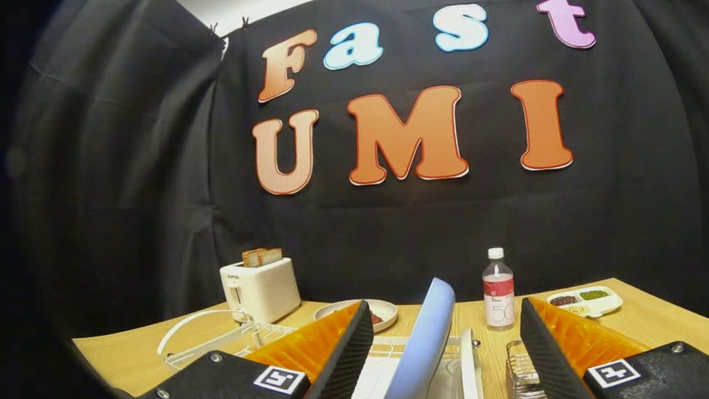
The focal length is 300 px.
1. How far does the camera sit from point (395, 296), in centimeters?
~83.2 cm
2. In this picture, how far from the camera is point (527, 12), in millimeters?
~709 mm
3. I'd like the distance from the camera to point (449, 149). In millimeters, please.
~792 mm
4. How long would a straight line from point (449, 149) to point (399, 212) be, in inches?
~9.7 in
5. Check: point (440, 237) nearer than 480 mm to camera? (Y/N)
N
